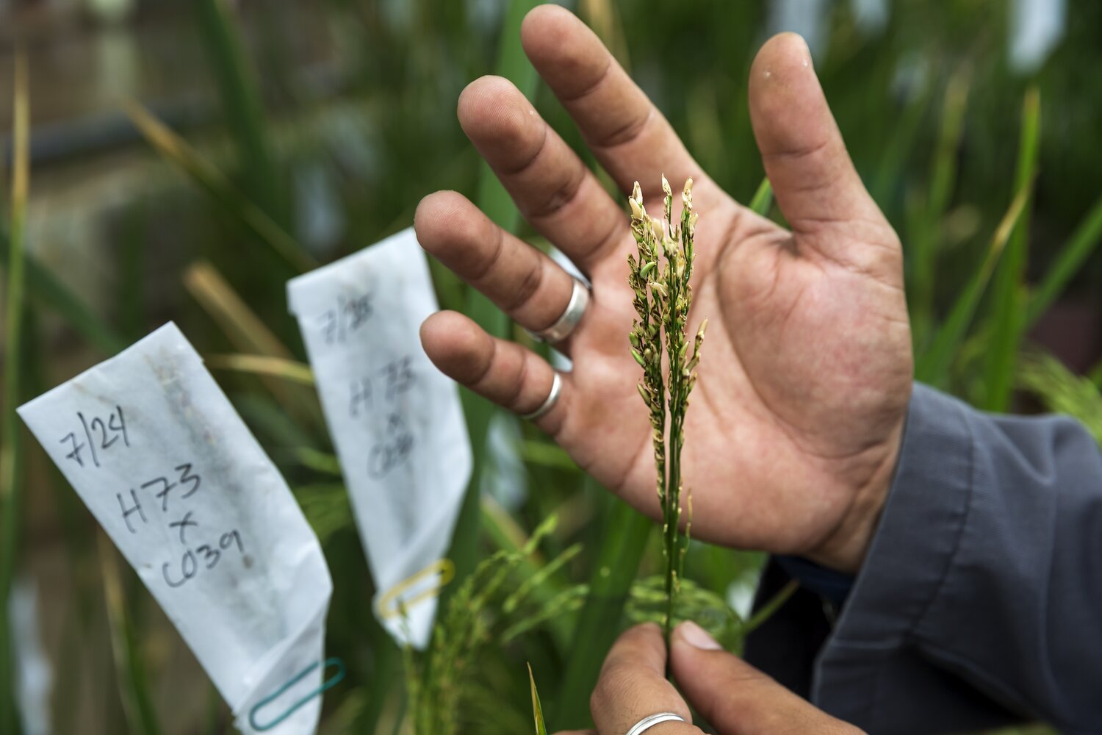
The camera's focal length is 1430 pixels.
Prompt: Guess how far the spot at (965, 483) is from the lens. (Unit: millimetres)
Response: The spot at (965, 483) sits about 594 millimetres away.

Prompt: Estimate the camera's range to the white paper tag @ (387, 413). (Unit: millimetres)
Response: Around 581 millimetres.

Prompt: Tell me which of the spot at (599, 384) and the green plant stalk @ (648, 352) is more distant from the lens.
Response: It would be the spot at (599, 384).

Prompt: Depth reading at the spot at (773, 248), in millimetres?
Response: Roughly 580 millimetres.

Prompt: Please tell me the depth of the spot at (354, 367) as seen from the camera. (Unit: millimetres)
Response: About 568 millimetres.

Prompt: Estimate, in the real 3D scene, the distance from the green plant stalk @ (648, 352) to the white paper tag @ (387, 413). (Unit: millimetres)
Response: About 190 millimetres apart.

